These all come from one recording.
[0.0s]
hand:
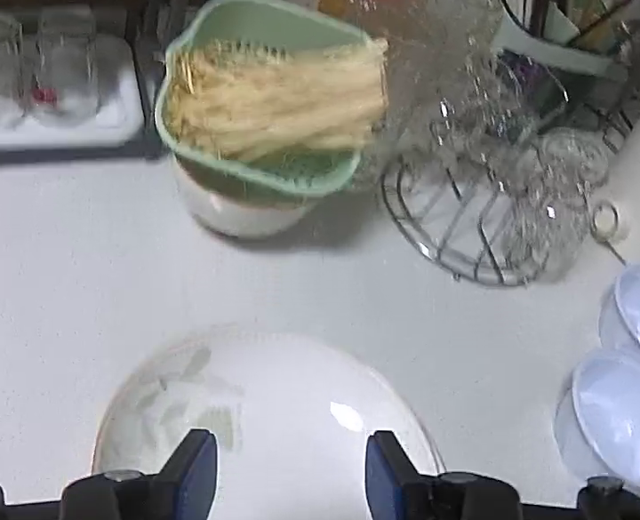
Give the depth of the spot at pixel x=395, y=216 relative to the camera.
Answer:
567 millimeters
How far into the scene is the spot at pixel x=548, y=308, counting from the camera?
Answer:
560 millimeters
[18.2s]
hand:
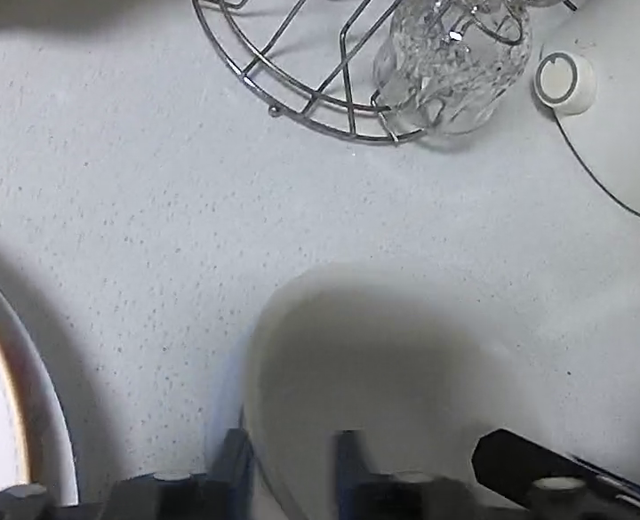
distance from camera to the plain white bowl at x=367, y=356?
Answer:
212 millimeters
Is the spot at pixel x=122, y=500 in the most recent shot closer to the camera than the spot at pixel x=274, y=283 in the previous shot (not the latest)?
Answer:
yes
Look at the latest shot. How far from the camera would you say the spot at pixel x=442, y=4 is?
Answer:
278 millimeters
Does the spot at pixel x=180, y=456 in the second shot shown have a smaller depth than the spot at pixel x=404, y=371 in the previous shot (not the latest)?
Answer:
yes
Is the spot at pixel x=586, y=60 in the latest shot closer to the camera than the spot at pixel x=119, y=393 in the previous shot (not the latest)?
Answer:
no
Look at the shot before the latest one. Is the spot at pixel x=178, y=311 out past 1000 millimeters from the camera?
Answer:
no
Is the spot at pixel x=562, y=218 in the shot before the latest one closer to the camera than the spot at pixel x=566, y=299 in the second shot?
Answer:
no
